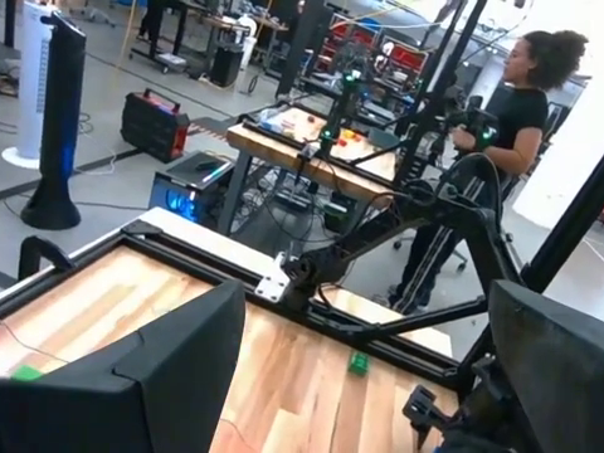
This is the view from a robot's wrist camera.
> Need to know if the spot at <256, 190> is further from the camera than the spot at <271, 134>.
Yep
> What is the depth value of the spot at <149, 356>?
Looking through the camera, the spot at <149, 356> is about 0.07 m away.
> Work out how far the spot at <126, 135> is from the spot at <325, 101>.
The actual distance between the spot at <126, 135> and the spot at <325, 101> is close to 1.66 m.
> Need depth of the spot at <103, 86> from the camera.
The estimated depth of the spot at <103, 86> from the camera is 4.52 m.
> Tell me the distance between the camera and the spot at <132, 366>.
Along the camera's viewing axis, the spot at <132, 366> is 0.06 m out.
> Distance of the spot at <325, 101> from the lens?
The estimated depth of the spot at <325, 101> from the camera is 3.22 m.
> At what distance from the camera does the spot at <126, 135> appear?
The spot at <126, 135> appears at a camera distance of 3.46 m.
